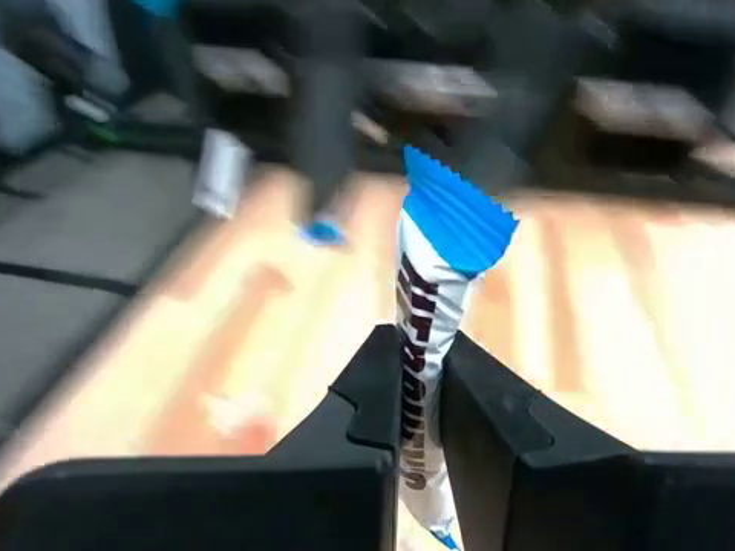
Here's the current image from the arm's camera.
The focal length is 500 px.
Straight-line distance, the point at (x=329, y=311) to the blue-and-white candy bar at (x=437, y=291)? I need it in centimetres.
approx 29.0 centimetres

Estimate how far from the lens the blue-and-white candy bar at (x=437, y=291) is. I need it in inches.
It's 3.4 inches away.

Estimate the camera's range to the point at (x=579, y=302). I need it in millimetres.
Close to 384 millimetres.

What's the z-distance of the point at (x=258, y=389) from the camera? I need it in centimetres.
31.0 centimetres.

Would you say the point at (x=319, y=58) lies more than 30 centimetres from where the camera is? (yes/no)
no

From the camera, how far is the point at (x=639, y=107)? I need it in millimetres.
151 millimetres, roughly.

